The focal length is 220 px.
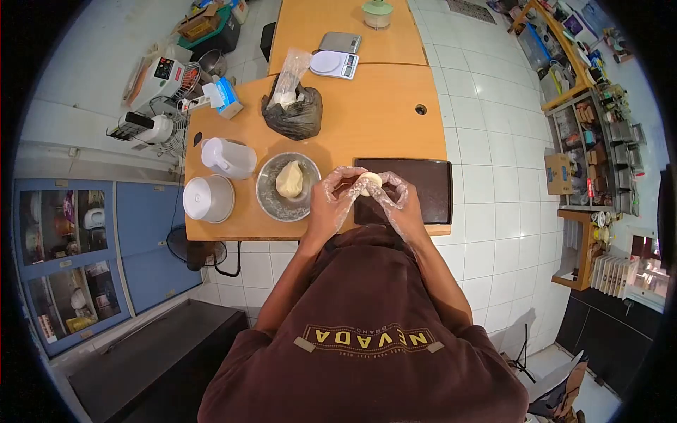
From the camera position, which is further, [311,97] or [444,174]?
[444,174]

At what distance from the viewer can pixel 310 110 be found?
2.261 feet

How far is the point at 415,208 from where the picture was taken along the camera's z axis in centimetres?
35.8

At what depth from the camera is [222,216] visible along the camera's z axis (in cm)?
82.6

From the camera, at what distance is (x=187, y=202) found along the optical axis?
0.711 metres

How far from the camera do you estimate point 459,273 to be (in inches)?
56.91

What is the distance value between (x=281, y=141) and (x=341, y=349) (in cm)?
78.0

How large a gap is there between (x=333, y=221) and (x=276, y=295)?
180 millimetres

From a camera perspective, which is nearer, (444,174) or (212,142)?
(212,142)

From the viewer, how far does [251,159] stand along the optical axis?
76.9 cm

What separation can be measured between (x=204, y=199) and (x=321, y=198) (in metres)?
0.605

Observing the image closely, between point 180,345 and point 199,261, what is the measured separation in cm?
65.5

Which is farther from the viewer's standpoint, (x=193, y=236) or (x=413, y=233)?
(x=193, y=236)

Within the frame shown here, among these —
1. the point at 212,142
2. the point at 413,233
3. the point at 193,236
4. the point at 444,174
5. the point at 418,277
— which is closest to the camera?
the point at 413,233

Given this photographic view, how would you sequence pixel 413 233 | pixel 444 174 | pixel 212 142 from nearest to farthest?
pixel 413 233
pixel 212 142
pixel 444 174

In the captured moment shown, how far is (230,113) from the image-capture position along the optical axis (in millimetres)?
761

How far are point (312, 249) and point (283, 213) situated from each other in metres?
0.450

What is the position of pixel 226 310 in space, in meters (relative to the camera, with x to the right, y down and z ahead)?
(-1.003, 0.778, 1.551)

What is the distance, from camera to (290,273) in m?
0.374

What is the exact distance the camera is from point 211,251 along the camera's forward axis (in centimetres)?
145.3

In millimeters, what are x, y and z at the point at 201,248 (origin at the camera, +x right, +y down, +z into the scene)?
(-1057, 213, 1360)

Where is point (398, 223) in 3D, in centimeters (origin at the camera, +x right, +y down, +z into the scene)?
(9.0, 0.7, 34.6)

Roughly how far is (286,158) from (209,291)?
60.96 inches
